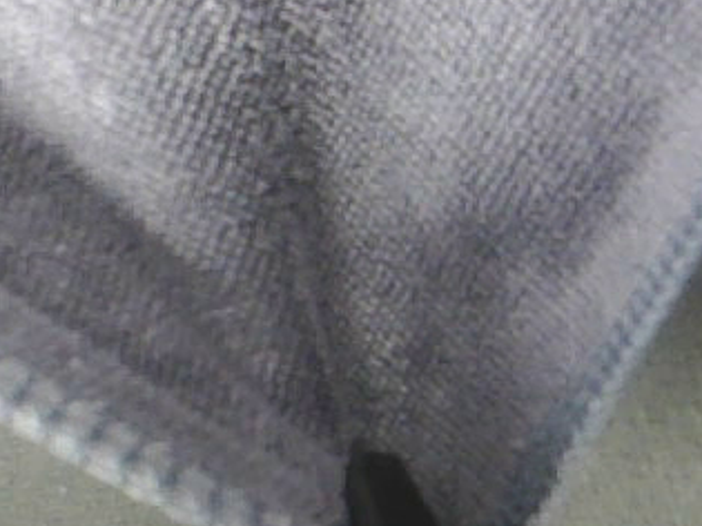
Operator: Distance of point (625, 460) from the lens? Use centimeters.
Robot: 16.5 cm.
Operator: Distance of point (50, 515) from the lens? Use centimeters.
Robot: 21.7 cm.
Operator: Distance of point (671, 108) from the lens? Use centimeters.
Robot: 12.8 cm.
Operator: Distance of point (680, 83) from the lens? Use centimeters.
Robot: 12.7 cm.
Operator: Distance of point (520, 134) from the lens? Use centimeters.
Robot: 13.4 cm.
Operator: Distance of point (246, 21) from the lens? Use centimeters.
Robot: 13.5 cm.
